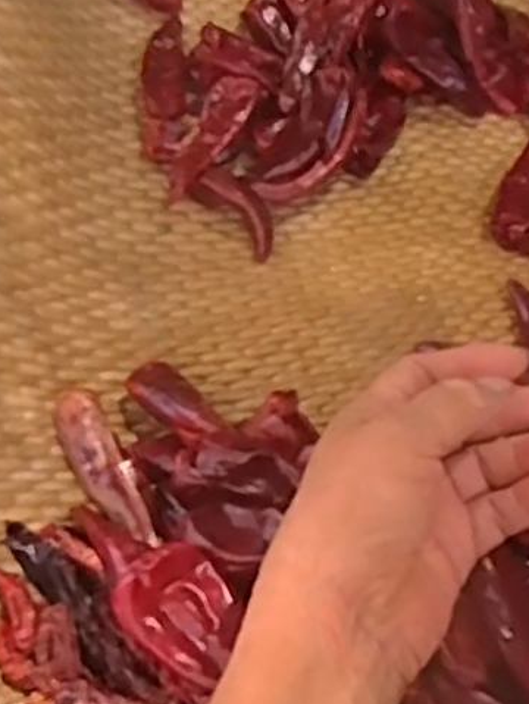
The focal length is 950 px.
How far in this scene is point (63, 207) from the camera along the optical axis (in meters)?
0.509

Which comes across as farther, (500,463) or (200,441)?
(200,441)

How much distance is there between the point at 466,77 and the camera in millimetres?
564

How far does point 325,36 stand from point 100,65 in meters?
0.136

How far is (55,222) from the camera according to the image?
50.0cm

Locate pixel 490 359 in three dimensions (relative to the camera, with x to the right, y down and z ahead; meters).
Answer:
(0.085, 0.003, 0.354)

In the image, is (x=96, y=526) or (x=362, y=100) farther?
(x=362, y=100)

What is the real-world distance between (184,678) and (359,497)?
11.1 cm

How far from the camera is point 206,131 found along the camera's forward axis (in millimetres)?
529

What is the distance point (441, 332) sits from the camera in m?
0.497

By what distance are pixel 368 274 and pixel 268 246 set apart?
0.057m

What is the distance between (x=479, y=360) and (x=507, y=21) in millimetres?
325

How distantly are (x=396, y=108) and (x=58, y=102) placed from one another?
195mm

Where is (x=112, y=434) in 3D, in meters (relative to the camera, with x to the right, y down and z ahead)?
(-0.067, 0.036, 0.428)

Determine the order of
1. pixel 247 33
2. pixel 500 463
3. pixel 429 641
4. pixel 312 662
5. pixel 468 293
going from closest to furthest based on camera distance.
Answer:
pixel 312 662 → pixel 429 641 → pixel 500 463 → pixel 468 293 → pixel 247 33

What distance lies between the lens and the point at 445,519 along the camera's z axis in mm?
338

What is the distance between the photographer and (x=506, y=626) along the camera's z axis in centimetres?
35.2

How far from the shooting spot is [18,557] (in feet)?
1.274

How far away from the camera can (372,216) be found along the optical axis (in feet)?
1.788

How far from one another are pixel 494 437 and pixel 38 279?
241 mm

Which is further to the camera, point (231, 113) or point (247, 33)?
point (247, 33)

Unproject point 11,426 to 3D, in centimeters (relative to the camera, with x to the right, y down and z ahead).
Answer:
(-11.0, 3.3, 42.3)

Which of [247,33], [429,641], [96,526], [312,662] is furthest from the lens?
[247,33]
